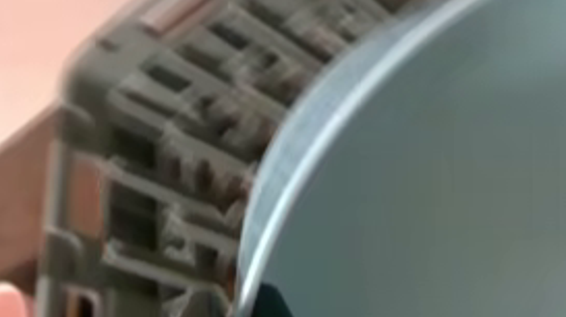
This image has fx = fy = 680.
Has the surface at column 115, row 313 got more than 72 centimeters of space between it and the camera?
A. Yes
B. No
B
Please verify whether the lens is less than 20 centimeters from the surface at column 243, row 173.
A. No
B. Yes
A
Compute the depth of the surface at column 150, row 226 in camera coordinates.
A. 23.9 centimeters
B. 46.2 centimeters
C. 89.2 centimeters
B
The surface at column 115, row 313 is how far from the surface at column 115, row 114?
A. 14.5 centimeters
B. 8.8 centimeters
A
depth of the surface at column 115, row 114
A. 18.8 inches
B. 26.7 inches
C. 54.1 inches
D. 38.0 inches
A
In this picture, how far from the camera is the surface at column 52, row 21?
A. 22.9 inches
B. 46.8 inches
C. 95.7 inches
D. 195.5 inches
A
